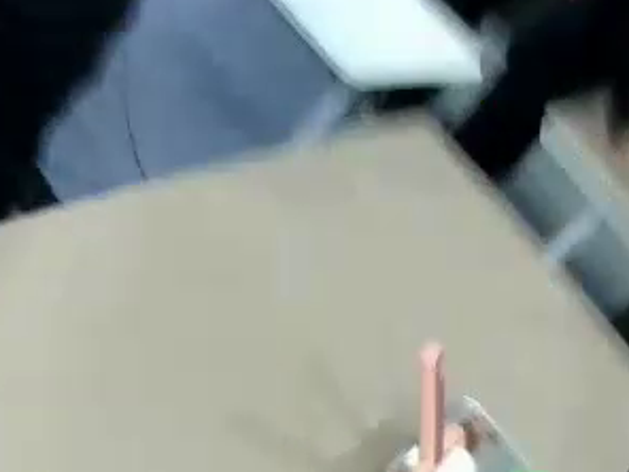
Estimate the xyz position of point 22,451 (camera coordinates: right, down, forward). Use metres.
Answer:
(-0.202, 0.149, 0.495)

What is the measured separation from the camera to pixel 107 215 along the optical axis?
2.237 ft

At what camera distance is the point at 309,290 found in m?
0.778

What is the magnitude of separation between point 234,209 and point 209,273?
4.00 inches

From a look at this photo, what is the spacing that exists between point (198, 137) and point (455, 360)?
1.601 m

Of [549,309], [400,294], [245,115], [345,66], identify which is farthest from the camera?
[245,115]

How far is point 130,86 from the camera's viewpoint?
2272 millimetres

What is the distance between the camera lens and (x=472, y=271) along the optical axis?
991 millimetres

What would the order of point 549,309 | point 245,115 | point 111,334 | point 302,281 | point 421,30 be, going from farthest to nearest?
point 245,115
point 421,30
point 549,309
point 302,281
point 111,334

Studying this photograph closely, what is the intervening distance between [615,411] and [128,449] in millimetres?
707

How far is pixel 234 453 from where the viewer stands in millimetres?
597

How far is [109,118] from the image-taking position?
7.007ft

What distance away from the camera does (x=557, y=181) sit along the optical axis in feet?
7.739

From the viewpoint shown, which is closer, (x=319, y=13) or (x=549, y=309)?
(x=549, y=309)

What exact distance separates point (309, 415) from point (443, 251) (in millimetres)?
381

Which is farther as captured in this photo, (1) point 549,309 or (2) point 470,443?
(1) point 549,309

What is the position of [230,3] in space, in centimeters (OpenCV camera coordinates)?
(-32.4, -92.3, 295.3)

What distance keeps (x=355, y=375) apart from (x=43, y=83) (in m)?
0.527

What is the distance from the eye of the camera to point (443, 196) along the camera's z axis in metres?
1.075

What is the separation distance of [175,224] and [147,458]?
24.9 centimetres

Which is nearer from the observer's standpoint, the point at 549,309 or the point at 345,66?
the point at 549,309

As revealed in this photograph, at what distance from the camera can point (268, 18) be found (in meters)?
3.061

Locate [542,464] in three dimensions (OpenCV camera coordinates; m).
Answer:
(0.258, 0.252, 0.814)
